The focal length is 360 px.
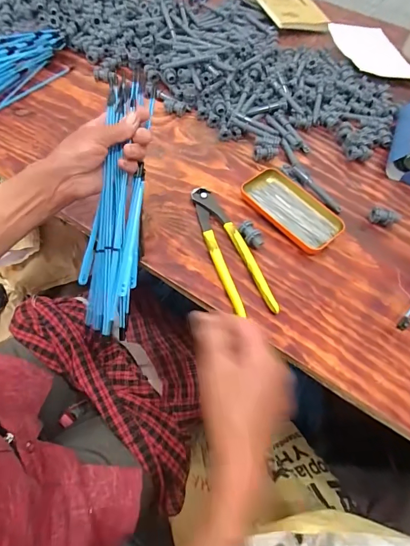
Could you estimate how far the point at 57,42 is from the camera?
673 mm

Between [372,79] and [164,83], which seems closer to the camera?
[164,83]

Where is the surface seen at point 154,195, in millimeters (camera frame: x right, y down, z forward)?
(-77, -117, 529)

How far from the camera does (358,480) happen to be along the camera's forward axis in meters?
0.966

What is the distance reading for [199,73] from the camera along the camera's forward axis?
0.668 m

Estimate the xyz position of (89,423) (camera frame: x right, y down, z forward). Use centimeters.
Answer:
(-18.8, 24.1, 58.7)

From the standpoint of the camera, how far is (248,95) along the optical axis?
0.658 meters

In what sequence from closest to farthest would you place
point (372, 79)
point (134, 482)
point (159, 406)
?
point (134, 482)
point (159, 406)
point (372, 79)

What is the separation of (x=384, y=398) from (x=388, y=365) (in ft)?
0.133

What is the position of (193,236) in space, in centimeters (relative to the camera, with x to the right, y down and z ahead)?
(-1.7, -5.1, 50.2)

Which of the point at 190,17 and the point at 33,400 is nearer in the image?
the point at 33,400

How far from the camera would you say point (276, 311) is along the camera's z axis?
0.454 meters

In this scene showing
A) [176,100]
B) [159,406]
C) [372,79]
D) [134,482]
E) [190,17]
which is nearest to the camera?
[134,482]

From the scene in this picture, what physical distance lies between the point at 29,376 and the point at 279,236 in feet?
1.444

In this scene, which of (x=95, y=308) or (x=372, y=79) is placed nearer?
(x=95, y=308)

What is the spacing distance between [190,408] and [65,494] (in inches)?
8.60

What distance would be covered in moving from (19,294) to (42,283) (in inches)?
2.87

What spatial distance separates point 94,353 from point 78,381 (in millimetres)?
52

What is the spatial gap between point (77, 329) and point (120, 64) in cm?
51.4

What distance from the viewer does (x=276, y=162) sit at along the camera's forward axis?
599mm

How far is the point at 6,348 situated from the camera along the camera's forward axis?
22.93 inches

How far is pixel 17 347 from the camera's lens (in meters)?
0.584

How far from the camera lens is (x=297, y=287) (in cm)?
48.3
